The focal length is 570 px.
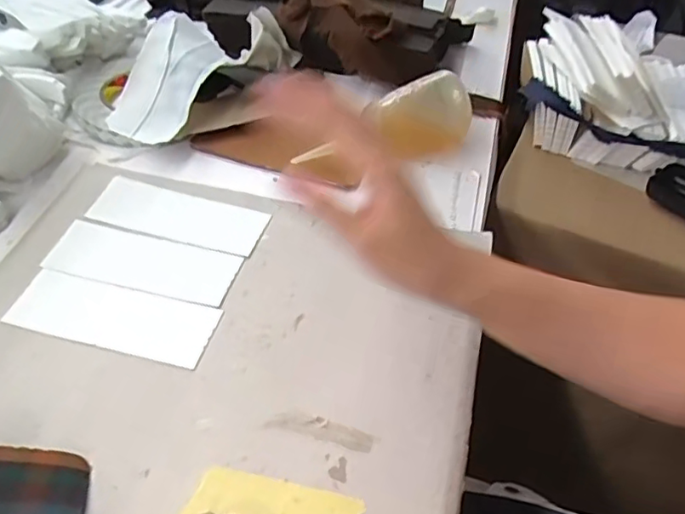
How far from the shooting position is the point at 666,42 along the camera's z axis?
2.544ft

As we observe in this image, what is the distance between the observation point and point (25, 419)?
372 mm

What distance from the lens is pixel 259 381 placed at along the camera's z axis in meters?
0.394

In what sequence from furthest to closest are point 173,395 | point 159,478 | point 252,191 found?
point 252,191 > point 173,395 > point 159,478

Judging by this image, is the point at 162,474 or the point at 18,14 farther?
the point at 18,14

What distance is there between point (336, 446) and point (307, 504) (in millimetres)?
39

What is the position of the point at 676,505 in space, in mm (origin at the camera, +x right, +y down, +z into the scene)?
(433, 321, 723)

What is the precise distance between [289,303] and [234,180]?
0.489ft

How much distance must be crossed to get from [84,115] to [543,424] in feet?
2.127

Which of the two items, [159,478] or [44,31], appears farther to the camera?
[44,31]

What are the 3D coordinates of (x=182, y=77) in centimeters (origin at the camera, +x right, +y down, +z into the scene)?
(-14.8, -16.7, 54.3)

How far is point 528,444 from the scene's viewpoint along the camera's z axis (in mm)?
751

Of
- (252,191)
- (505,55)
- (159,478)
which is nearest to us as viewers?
(159,478)

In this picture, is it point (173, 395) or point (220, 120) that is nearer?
point (173, 395)

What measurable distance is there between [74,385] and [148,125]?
0.847ft

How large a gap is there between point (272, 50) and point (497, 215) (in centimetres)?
29.6

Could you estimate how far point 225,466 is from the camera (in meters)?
0.356

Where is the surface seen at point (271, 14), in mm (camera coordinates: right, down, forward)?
(-73, -253, 605)

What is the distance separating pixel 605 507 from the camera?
2.430 feet

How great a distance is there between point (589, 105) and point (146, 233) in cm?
43.1

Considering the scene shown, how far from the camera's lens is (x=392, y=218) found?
1.069 feet

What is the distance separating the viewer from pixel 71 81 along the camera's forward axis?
0.570 metres

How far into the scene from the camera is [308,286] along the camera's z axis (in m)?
0.443
